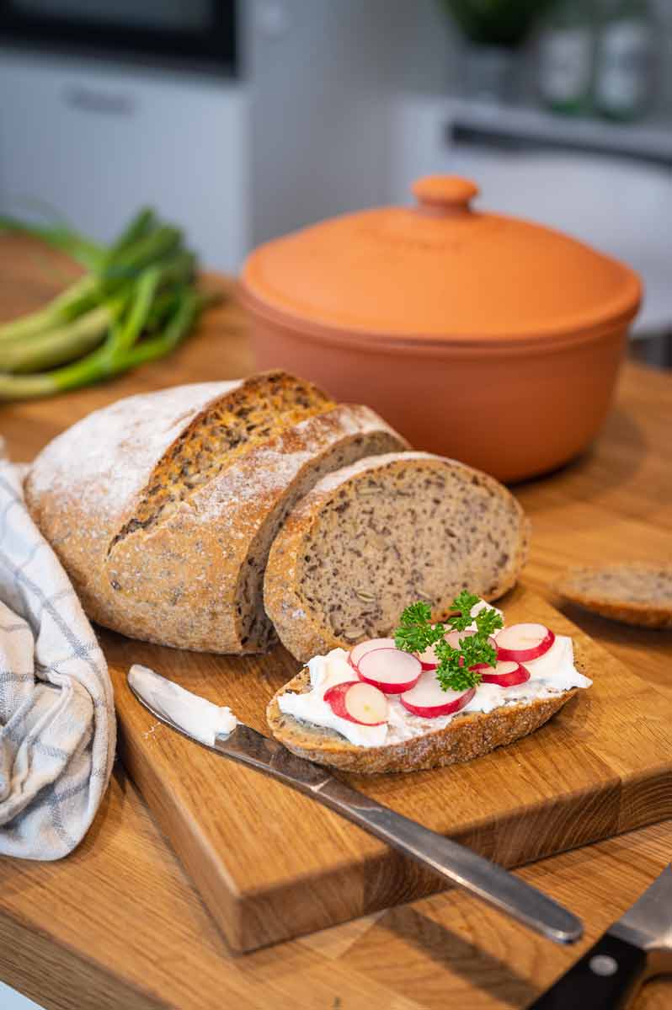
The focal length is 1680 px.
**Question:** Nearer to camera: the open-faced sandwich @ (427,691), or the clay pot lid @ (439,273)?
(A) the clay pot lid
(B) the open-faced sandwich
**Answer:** B

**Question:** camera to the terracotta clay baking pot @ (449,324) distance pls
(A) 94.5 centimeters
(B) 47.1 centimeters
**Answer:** A

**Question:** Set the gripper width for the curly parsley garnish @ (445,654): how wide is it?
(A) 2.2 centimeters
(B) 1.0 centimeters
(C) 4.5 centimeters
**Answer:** C

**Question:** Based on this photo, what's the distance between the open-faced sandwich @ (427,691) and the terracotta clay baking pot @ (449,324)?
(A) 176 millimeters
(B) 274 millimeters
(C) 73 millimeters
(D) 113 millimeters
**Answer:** B

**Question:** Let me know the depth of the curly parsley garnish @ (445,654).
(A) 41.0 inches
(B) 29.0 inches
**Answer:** B

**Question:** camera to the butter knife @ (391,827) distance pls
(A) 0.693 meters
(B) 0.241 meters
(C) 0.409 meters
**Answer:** A

